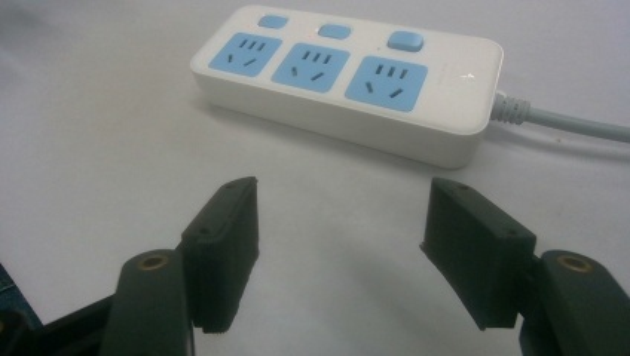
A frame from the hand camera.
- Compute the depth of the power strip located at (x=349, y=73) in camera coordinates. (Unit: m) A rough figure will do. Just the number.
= 0.17
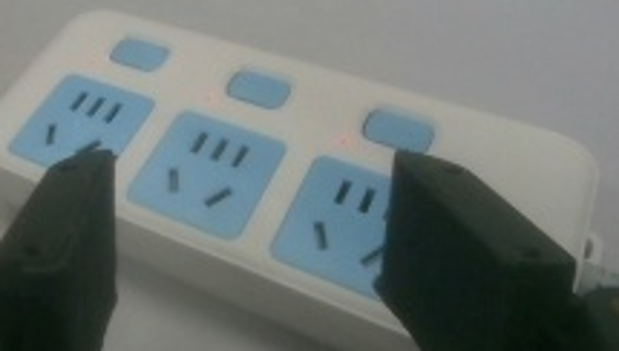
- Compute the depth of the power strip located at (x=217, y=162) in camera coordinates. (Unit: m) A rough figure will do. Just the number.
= 0.17
